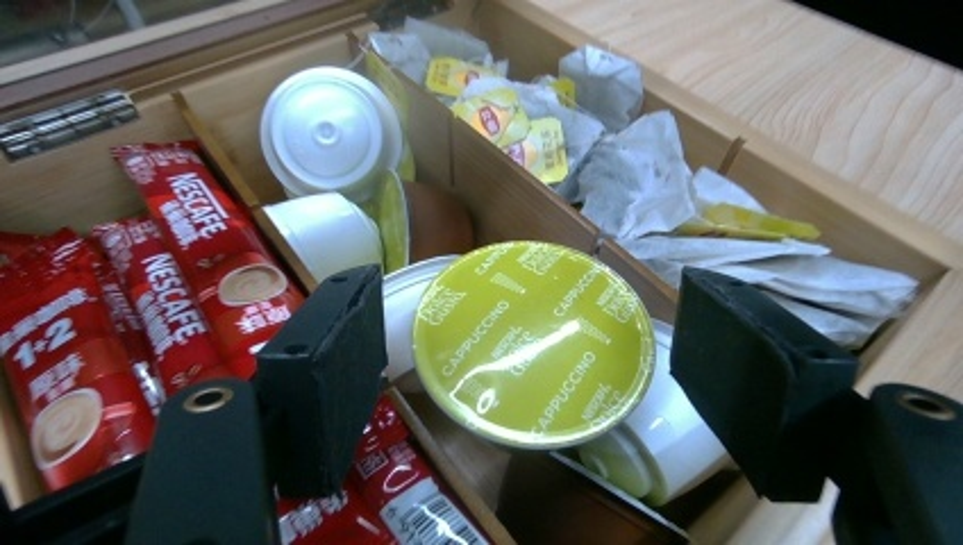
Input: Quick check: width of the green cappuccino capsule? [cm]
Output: 5.1
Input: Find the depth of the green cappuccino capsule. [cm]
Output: 10.5
